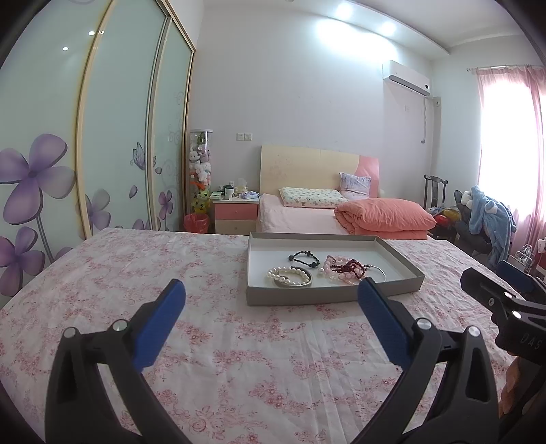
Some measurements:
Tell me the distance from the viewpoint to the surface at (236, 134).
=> 7.1 feet
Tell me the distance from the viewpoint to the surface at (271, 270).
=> 1.2 feet
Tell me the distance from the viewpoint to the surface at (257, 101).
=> 6.8 feet
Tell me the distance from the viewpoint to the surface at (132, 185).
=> 3.9 feet
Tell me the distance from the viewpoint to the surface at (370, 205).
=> 4.5 feet
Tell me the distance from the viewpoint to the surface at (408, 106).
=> 7.2 feet
